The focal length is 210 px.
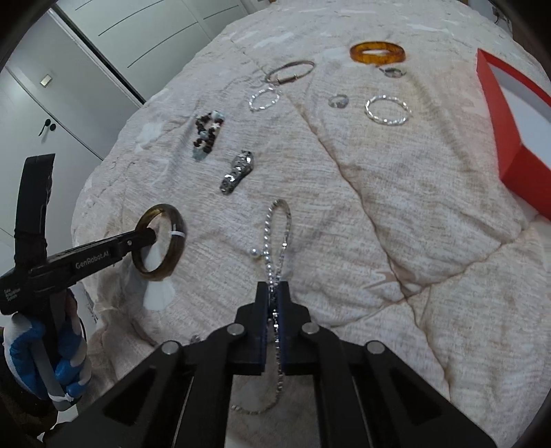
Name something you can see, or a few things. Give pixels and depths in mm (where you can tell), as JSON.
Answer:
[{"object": "amber bangle", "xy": [377, 52]}, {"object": "red box", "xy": [510, 124]}, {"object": "silver chain necklace", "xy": [277, 224]}, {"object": "thin silver bangle", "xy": [289, 71]}, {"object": "silver watch", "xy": [238, 172], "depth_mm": 174}]

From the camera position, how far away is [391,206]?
0.107m

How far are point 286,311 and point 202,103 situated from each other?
0.970 feet

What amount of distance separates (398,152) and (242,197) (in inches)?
4.71

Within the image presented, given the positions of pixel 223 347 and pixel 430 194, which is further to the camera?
pixel 430 194

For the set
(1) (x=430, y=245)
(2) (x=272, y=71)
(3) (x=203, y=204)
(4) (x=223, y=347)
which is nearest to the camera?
(4) (x=223, y=347)

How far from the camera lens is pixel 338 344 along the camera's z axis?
67 mm

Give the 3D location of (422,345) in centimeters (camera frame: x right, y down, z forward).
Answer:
(7.4, 5.6, 7.4)

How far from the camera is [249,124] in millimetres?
195

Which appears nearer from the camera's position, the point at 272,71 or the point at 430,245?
the point at 430,245

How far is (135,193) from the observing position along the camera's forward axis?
24.8 centimetres

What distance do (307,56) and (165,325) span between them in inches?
14.08

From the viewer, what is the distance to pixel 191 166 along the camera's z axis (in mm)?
212

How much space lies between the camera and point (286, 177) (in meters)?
0.151

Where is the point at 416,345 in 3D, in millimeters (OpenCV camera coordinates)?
(71, 56, 75)

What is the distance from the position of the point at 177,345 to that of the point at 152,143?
1.076 ft

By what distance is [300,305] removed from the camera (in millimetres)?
95

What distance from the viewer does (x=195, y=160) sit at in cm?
21.4
